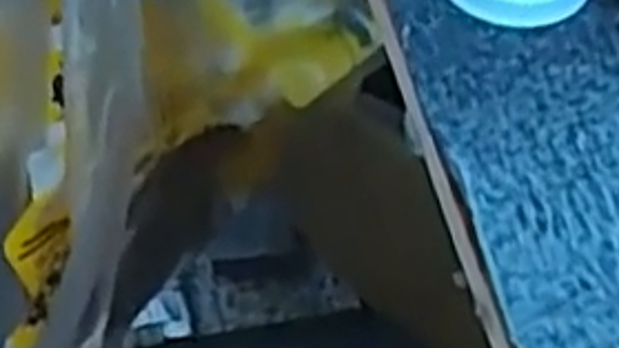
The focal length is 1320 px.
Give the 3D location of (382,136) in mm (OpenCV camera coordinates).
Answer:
(62, -32, 1120)

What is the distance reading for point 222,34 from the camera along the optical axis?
2.855ft

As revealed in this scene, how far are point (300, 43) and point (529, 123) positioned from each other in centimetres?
41.7

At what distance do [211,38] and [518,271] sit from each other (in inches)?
18.54

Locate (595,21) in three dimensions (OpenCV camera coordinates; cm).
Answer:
(11.2, -6.0, 50.8)

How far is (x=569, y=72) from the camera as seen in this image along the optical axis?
494 millimetres

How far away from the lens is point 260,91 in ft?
2.900

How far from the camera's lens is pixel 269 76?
2.896 feet

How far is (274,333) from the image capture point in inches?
46.91

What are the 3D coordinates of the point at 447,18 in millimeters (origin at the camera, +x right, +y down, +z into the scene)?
(54, -61, 511)

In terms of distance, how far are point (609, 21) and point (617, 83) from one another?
32 mm

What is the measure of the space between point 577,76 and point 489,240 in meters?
0.088

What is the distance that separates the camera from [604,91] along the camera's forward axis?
48.8cm

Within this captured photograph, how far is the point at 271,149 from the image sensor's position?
3.042ft

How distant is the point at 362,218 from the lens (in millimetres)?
1171

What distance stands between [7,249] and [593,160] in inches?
18.73

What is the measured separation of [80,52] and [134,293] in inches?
11.95

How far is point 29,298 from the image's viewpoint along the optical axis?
87.0cm
